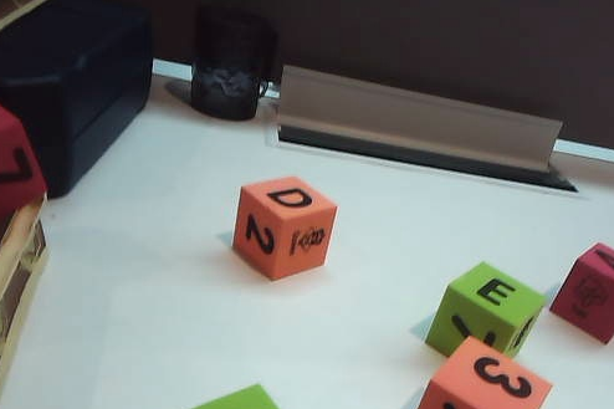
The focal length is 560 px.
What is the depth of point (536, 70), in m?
0.73
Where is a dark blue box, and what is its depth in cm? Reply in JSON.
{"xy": [68, 88], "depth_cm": 38.9}
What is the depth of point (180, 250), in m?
0.41
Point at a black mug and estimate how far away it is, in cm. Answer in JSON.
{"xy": [231, 62], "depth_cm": 60.3}
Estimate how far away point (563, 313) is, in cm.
45.3
